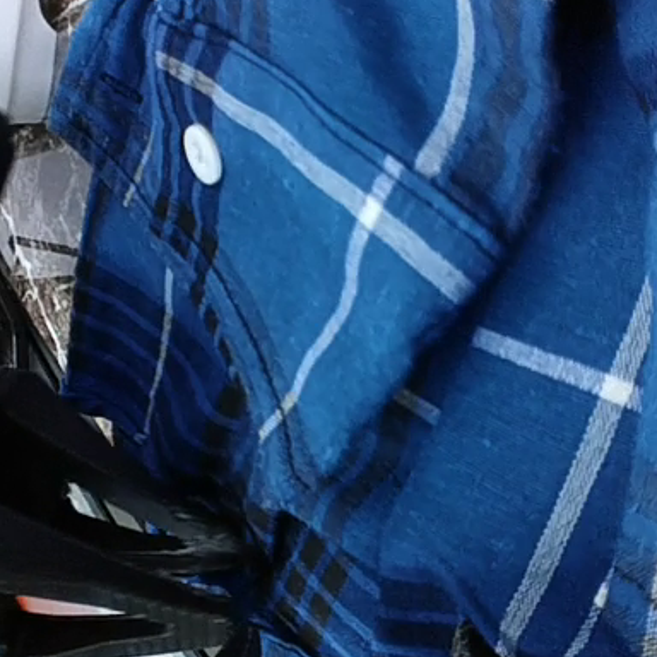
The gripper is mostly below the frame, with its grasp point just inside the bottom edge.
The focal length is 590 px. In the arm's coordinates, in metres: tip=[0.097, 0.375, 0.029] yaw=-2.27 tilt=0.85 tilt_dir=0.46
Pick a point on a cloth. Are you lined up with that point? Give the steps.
Cloth: at (592, 283)
Going straight down, the gripper lands at: (392, 628)
Error right in the picture ≈ 0.032 m
Error up in the picture ≈ 0.064 m
Picture right, in the arm's axes = (cos(yaw), sin(yaw)) = (cos(-2.27), sin(-2.27)) = (-0.644, -0.765)
Picture up, in the arm's axes = (-sin(yaw), cos(yaw)) = (0.765, -0.644)
Move = error right × picture right + error up × picture up = 0.032 × (-0.644, -0.765) + 0.064 × (0.765, -0.644) = (0.028, -0.066) m
Target = tip + move = (0.097, 0.375) + (0.028, -0.066) = (0.125, 0.309) m
Distance to move = √(0.028² + (-0.066)²) = 0.072 m
Lined up (within 0.02 m)? 0.072 ≥ 0.02, so no
